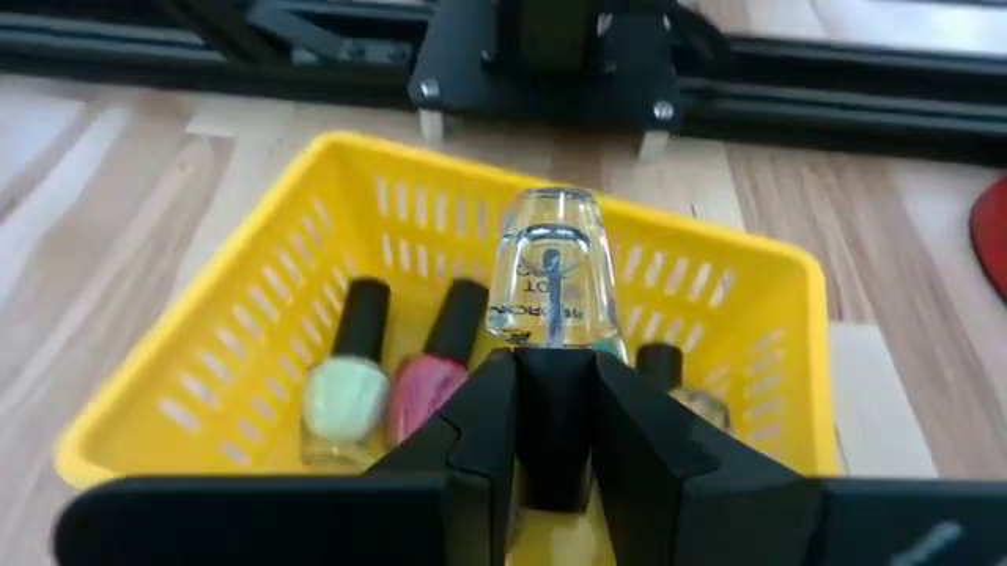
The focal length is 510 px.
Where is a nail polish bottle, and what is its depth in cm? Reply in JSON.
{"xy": [431, 374], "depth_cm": 15.4}
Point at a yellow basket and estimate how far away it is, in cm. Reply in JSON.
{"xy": [379, 209], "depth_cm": 17.3}
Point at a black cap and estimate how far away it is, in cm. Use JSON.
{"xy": [463, 308], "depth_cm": 16.7}
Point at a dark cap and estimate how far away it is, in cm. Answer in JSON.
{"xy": [658, 356], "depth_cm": 16.1}
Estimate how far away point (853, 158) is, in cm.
25.6
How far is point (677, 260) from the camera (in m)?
0.15
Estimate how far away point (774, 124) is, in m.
0.25
